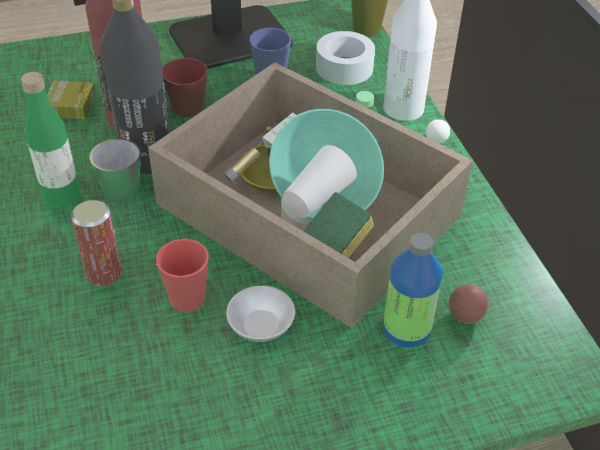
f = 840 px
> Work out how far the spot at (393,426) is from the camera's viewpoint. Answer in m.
About 1.10 meters from the camera.
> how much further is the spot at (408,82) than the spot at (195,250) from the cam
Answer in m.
By about 0.28 meters.
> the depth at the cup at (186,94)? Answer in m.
About 1.50 meters from the camera.
